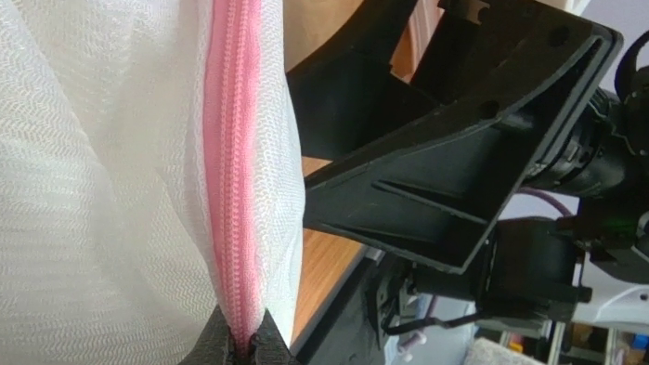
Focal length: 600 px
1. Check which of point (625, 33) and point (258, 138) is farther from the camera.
point (625, 33)
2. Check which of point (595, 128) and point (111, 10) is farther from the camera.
point (595, 128)
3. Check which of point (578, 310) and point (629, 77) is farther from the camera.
point (578, 310)
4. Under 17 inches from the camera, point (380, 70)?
Yes
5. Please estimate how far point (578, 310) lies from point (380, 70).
Straight line: 12 inches.
